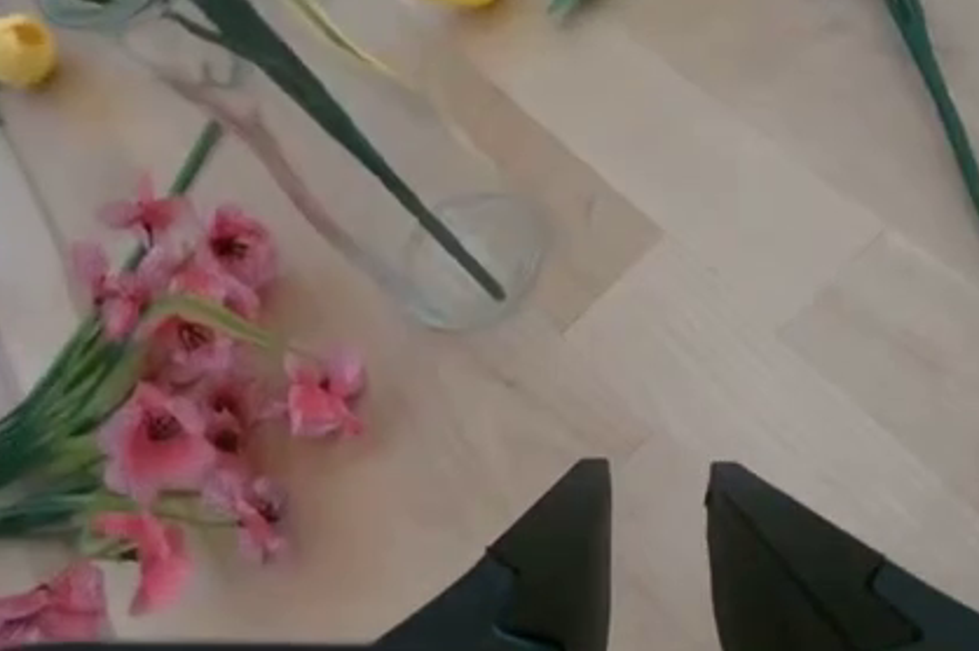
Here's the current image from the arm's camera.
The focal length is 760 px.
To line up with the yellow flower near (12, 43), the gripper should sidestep left.
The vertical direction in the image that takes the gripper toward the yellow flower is up.
